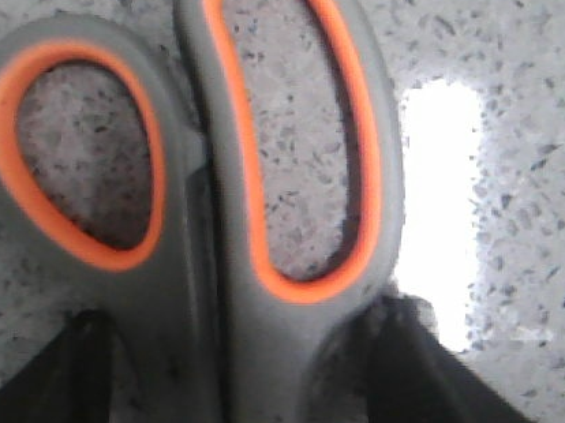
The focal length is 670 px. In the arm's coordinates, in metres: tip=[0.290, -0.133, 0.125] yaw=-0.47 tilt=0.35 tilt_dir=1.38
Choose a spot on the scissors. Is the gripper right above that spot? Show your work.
Scissors: at (227, 334)
Where the gripper would land: (246, 358)
Error right in the picture ≈ -0.004 m
Error up in the picture ≈ 0.004 m
Picture right, in the arm's axes = (cos(yaw), sin(yaw)) = (cos(-0.47), sin(-0.47)) = (0.892, -0.453)
Picture up, in the arm's axes = (-sin(yaw), cos(yaw)) = (0.453, 0.892)
Move = error right × picture right + error up × picture up = -0.004 × (0.892, -0.453) + 0.004 × (0.453, 0.892) = (-0.002, 0.005) m
New position = tip + move = (0.290, -0.133) + (-0.002, 0.005) = (0.288, -0.128) m
Length of the move = √((-0.002)² + 0.005²) = 0.005 m
Lined up (within 0.02 m)? 0.005 < 0.02, so yes
